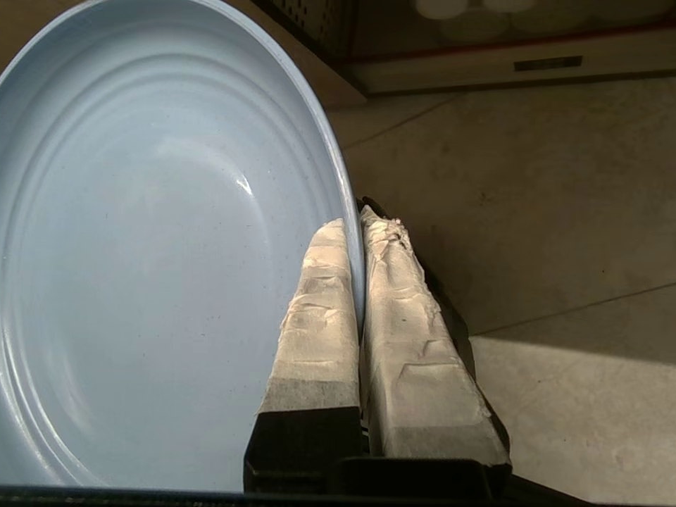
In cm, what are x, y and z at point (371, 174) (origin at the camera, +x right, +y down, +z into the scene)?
(5.3, -12.6, 72.8)

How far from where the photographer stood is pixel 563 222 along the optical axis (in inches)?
23.89

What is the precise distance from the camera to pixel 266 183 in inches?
6.12

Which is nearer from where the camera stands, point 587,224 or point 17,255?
point 17,255

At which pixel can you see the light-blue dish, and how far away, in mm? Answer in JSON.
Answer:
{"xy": [134, 267], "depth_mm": 180}

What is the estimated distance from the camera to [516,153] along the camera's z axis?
635 millimetres

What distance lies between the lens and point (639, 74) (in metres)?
0.553

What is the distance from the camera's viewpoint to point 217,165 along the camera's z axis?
16.3 cm

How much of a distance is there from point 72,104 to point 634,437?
680 mm

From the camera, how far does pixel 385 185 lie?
71.7 cm

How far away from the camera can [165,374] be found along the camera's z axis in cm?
17.5

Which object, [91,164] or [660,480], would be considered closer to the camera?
[91,164]

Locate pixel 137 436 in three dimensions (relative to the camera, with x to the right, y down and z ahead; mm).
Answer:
(-80, 73, 174)

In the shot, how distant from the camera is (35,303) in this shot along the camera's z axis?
0.192 metres

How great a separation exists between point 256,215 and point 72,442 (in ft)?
0.407

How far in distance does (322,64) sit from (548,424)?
551mm

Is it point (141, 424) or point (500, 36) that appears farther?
point (500, 36)

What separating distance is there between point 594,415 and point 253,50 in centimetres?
63.2
